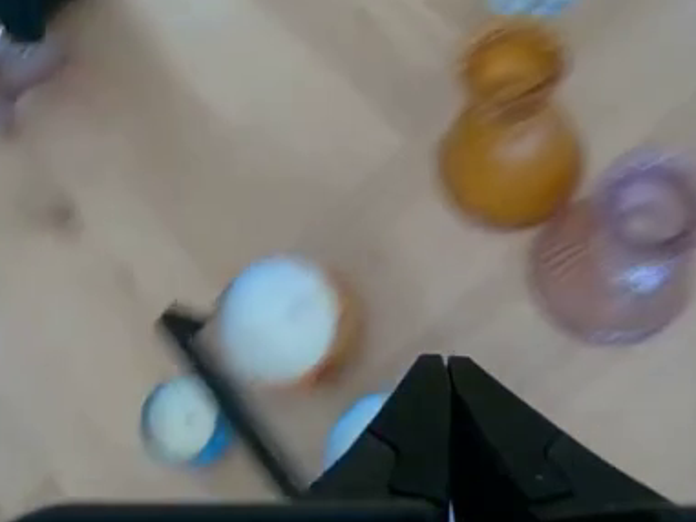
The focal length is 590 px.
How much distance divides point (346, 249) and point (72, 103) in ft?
1.24

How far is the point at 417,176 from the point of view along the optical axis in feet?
0.97

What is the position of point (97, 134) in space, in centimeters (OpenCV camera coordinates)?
(-21.6, -11.0, 53.7)

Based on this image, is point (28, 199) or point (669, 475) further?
point (28, 199)

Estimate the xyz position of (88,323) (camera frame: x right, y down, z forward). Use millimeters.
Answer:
(-207, 51, 491)

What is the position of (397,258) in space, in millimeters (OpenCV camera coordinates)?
(24, -1, 288)

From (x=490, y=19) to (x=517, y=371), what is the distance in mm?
322

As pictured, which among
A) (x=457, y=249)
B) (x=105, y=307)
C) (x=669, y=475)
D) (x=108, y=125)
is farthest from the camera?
(x=108, y=125)

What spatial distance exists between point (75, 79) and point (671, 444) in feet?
1.81

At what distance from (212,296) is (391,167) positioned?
22.5 cm

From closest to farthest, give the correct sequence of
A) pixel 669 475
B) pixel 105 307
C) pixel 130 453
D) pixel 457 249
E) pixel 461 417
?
1. pixel 461 417
2. pixel 669 475
3. pixel 457 249
4. pixel 130 453
5. pixel 105 307

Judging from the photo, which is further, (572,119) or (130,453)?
(130,453)

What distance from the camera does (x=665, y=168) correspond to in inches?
7.17

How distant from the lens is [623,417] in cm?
24.4

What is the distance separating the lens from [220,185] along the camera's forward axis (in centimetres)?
49.4

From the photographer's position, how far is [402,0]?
0.49 metres

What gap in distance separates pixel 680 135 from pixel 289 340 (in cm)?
20.4

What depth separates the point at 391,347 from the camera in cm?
27.7

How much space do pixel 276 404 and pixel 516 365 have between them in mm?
114

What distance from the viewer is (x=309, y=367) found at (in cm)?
25.0

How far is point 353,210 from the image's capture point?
0.30 metres

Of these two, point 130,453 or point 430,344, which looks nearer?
point 430,344

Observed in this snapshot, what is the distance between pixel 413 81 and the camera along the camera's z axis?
0.47 meters
